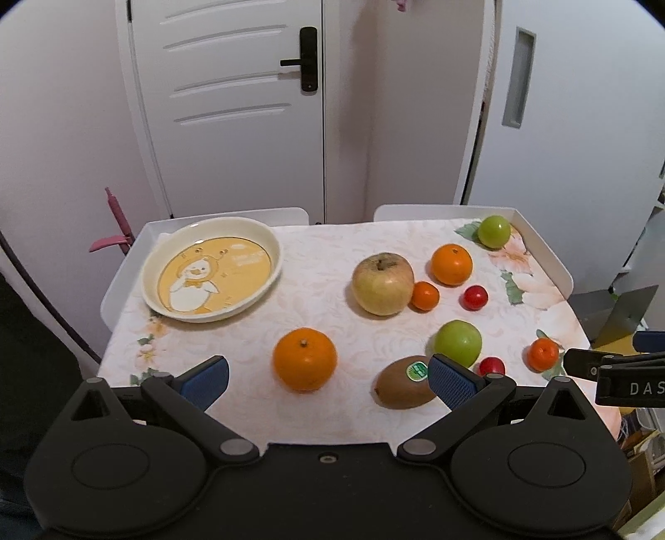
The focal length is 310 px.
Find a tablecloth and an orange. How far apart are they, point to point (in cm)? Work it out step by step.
Tablecloth: pixel (332, 266), depth ≈ 41.7 cm
Orange: pixel (304, 358), depth ≈ 26.6 cm
Offset in the image plane ≈ 9.5 cm
Depth offset = 41.7 - 26.6 = 15.1 cm
Straight-line distance = √(offset in the image plane² + depth offset²) = √(9.5² + 15.1²) = 17.8 cm
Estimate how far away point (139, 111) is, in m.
0.953
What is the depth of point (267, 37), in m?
0.849
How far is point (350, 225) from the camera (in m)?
0.481
